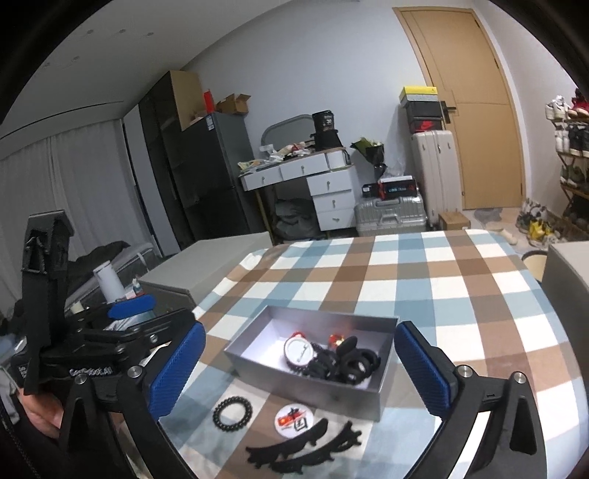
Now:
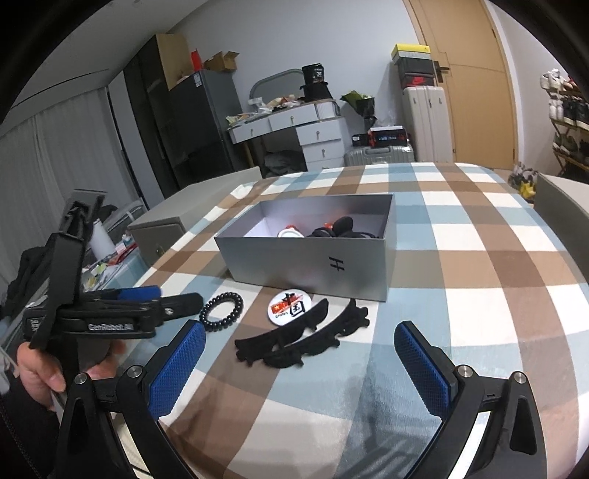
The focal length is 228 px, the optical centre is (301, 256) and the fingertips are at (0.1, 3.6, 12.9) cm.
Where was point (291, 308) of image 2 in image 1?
[295, 423]
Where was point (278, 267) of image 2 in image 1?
[283, 384]
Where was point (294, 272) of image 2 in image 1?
[298, 391]
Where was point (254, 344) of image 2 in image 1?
[262, 452]
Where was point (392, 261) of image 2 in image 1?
[391, 380]
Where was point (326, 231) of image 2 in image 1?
[330, 355]
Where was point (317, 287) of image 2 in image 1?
[319, 404]
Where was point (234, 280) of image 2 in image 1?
[243, 381]
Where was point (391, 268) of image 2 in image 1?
[388, 389]
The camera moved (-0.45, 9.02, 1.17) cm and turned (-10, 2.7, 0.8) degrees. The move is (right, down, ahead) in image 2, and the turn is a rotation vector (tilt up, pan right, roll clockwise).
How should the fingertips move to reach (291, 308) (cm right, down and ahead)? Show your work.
Match in image 1: (295, 423)
Lens distortion: too large to triangulate
Depth by eye: about 20.5 cm
Right of the camera = (x - centre x) * depth / focal length = (291 - 301) * 20.5 / 228 = -0.9 cm
Down from the camera = (y - centre y) * depth / focal length = (308 - 256) * 20.5 / 228 = 4.7 cm
Offset = (right, down, depth) - fingertips = (-0.9, 4.7, 20.5) - (0.1, 3.6, 12.9) = (-1.0, 1.1, 7.6) cm
Between the fingers? no
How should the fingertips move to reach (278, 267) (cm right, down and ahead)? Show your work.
Match in image 1: (283, 384)
Lens distortion: too large to triangulate
Depth by eye: about 22.1 cm
Right of the camera = (x - centre x) * depth / focal length = (278 - 301) * 22.1 / 228 = -2.2 cm
Down from the camera = (y - centre y) * depth / focal length = (267 - 256) * 22.1 / 228 = 1.1 cm
Offset = (right, down, depth) - fingertips = (-2.2, 1.1, 22.1) - (0.1, 3.6, 12.9) = (-2.3, -2.5, 9.2) cm
Between the fingers? no
